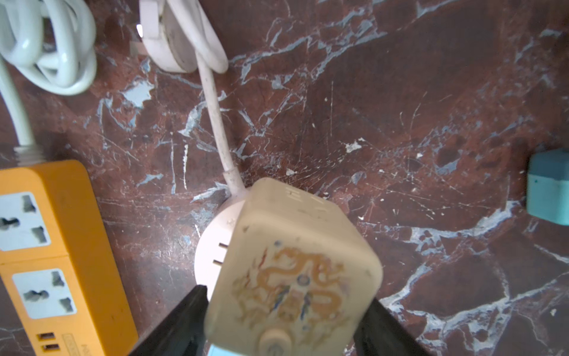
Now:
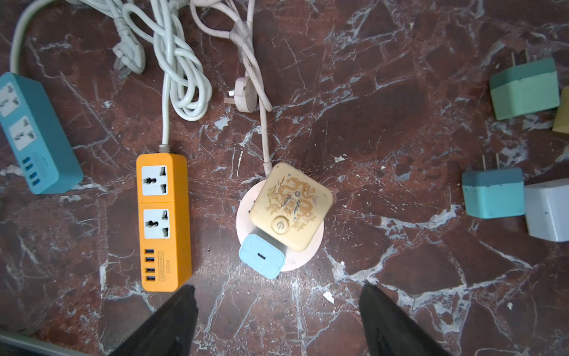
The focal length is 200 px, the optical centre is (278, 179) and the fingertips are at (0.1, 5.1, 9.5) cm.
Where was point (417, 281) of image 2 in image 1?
[451, 300]
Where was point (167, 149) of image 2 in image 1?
[37, 155]
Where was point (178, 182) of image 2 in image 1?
[70, 216]
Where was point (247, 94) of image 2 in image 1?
[172, 34]
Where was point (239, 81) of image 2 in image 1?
[147, 3]
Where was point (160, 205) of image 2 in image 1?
[42, 263]
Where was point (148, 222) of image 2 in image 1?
[27, 293]
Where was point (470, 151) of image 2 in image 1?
[546, 120]
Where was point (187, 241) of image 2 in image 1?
[118, 298]
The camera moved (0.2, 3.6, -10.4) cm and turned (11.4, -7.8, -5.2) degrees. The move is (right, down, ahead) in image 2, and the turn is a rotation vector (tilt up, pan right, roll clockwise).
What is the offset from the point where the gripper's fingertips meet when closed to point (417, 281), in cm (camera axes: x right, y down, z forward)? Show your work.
Match in image 1: (451, 300)
Lens distortion: small
Without the rotation = (451, 300) rotated by (-11.4, 7.8, 5.2) degrees = (529, 414)
Parallax in y = 414 − 281 = 133 px
Pixels from centre = 414 − 179 = 235 px
Depth = (focal length × move down − pixels from centre × move ahead) ÷ parallax = (200 × 3.6 − 235 × (-10.4)) ÷ 133 = (720 − (-2444)) ÷ 133 = 3164 ÷ 133 = 23.8 cm
Right of the camera ≈ 16.6 cm
Down from the camera ≈ 11.3 cm
From the fingertips = (right, down, depth) − fingertips = (16.6, 11.3, 23.8) − (0.1, 5.1, 9.5) = (16.5, 6.2, 14.3) cm
Between the fingers? no
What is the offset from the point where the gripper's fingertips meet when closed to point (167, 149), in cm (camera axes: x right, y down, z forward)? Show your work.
Match in image 1: (37, 155)
Lens distortion: small
Without the rotation = (37, 155) rotated by (-11.4, 7.8, 5.2) degrees = (98, 178)
Parallax in x = 98 − 167 = -69 px
Pixels from centre = 98 − 278 = -180 px
Depth = (focal length × move right − pixels from centre × move ahead) ÷ parallax = (200 × 0.2 − (-180) × (-10.4)) ÷ (-69) = (40 − 1872) ÷ (-69) = -1832 ÷ (-69) = 26.6 cm
Right of the camera ≈ -14.7 cm
Down from the camera ≈ -3.6 cm
From the fingertips = (right, down, depth) − fingertips = (-14.7, -3.6, 26.6) − (0.1, 5.1, 9.5) = (-14.8, -8.7, 17.1) cm
Between the fingers? no
